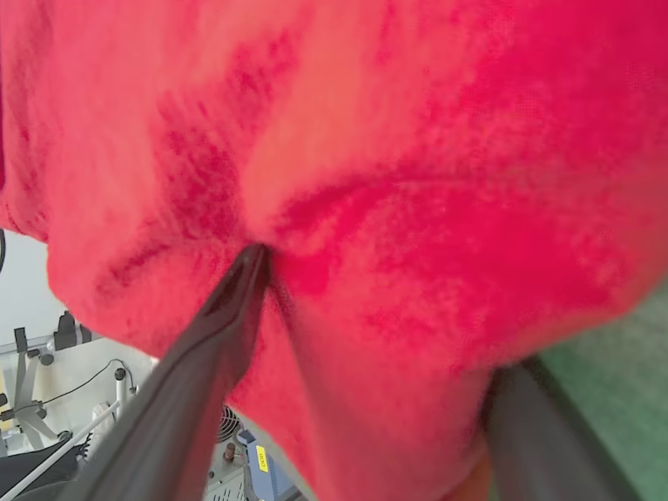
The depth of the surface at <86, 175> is 13 cm.
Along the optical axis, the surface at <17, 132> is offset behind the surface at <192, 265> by 4 cm.
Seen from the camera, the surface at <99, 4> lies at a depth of 12 cm.
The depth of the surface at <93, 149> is 13 cm.
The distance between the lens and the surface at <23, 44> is 14 cm.
